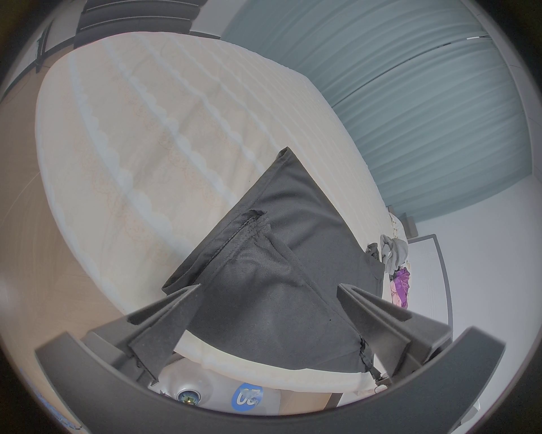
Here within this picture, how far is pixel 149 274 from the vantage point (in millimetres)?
97

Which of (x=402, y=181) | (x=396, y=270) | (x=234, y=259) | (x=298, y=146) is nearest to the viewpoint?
(x=234, y=259)

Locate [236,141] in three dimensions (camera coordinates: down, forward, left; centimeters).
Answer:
(-10.9, 19.6, 5.0)

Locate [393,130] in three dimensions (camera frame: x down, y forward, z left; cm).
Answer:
(-82.7, 100.9, -118.2)

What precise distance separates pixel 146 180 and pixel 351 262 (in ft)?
1.320

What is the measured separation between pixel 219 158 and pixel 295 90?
22.84 inches

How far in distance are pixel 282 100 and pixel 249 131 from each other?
24.6 centimetres

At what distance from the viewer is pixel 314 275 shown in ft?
0.719

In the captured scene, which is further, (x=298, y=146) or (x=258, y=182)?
(x=298, y=146)

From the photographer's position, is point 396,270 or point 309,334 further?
point 396,270

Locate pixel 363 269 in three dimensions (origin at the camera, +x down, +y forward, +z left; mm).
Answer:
(150, 364, -266)

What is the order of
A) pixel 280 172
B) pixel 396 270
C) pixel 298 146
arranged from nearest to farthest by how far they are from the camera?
pixel 280 172 → pixel 298 146 → pixel 396 270

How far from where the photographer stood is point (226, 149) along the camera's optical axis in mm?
182

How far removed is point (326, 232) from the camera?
0.900 ft

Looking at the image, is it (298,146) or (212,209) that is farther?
(298,146)

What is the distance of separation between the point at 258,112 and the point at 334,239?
0.984 feet

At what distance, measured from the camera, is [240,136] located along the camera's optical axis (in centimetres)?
20.5

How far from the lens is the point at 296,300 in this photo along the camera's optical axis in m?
0.180

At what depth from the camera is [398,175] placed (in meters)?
1.240

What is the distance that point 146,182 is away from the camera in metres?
0.111

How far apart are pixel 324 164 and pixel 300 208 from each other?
220 millimetres

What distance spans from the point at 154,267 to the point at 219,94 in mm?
275

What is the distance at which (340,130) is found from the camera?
787mm
